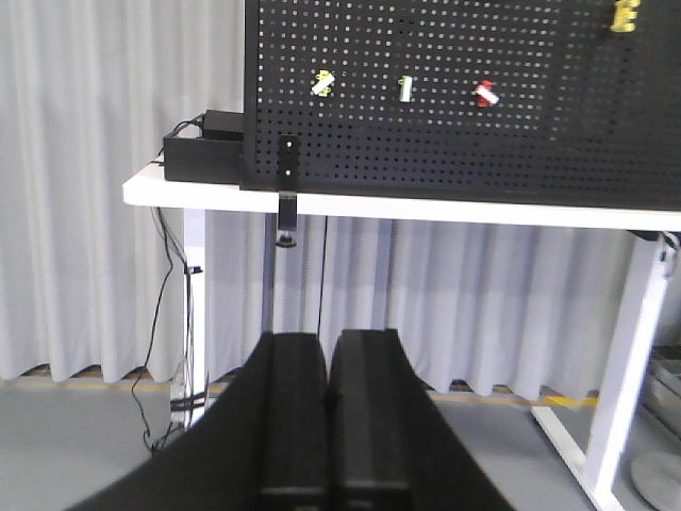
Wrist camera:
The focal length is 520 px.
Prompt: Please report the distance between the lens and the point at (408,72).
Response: 81.1 cm

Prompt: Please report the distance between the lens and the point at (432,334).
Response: 175.4 cm

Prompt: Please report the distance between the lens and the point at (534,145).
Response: 86.0 cm

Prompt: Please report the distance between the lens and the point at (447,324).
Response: 171.5 cm

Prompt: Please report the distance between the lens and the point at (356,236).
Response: 161.5 cm

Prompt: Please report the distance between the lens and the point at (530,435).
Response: 165.0 cm

